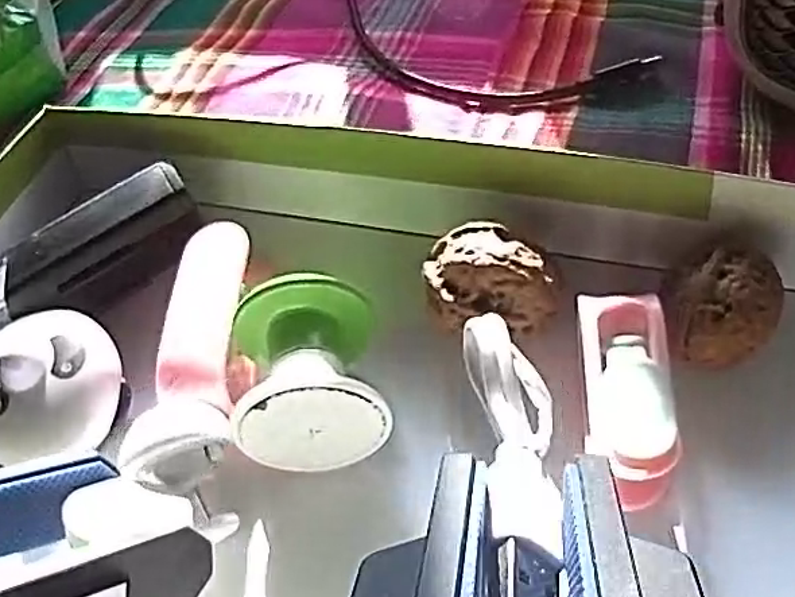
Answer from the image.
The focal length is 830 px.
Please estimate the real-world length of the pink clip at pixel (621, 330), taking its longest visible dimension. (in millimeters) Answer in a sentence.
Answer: Judging from the image, the pink clip at pixel (621, 330) is about 46 millimeters long.
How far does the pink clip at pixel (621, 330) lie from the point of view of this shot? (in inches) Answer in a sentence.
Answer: Looking through the camera, the pink clip at pixel (621, 330) is about 6.9 inches away.
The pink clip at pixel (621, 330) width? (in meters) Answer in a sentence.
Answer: The breadth of the pink clip at pixel (621, 330) is about 0.017 meters.
